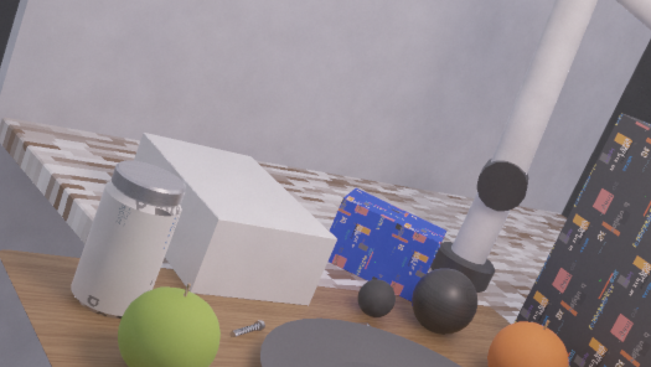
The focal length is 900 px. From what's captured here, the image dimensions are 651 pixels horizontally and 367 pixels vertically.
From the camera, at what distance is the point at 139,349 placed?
24.58 inches

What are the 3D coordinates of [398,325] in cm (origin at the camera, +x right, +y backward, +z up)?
(7.7, -94.1, -15.0)

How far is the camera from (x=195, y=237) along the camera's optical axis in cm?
82.8

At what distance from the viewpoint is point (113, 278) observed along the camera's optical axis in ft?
2.306

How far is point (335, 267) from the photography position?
103.4 centimetres

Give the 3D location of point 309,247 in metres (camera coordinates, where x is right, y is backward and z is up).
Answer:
(-0.016, -0.863, -0.062)

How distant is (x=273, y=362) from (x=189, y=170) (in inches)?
9.86

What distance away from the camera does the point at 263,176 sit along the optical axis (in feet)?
3.203

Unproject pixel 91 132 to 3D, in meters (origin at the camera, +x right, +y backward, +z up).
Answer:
(-0.294, -1.147, 0.064)

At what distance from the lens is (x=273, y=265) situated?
33.53 inches

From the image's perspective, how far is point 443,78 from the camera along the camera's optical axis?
148.3cm

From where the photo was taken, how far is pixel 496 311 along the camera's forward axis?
3.643ft

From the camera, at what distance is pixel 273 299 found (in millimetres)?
869
